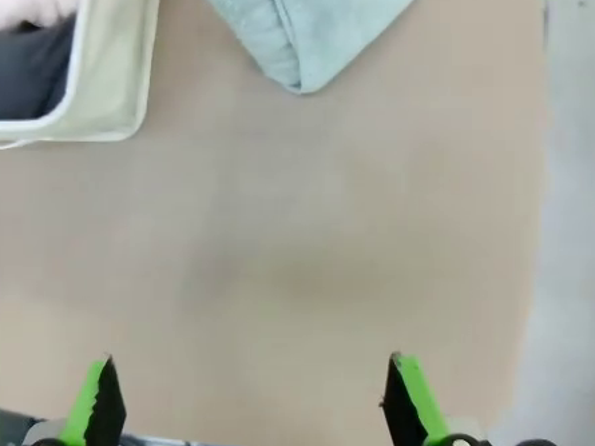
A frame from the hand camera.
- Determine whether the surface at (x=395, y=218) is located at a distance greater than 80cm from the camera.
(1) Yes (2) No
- (2)
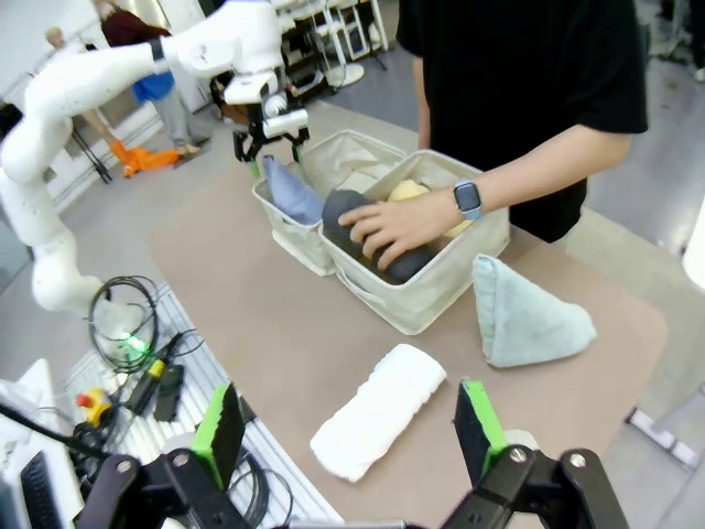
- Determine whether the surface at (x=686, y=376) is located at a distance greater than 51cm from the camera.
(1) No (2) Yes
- (2)
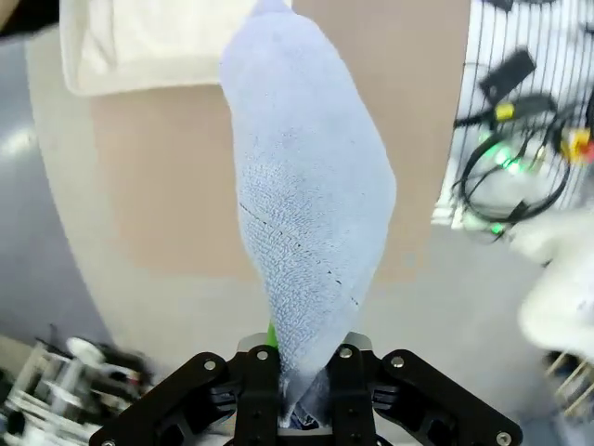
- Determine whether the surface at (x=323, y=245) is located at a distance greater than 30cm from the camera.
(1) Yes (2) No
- (2)
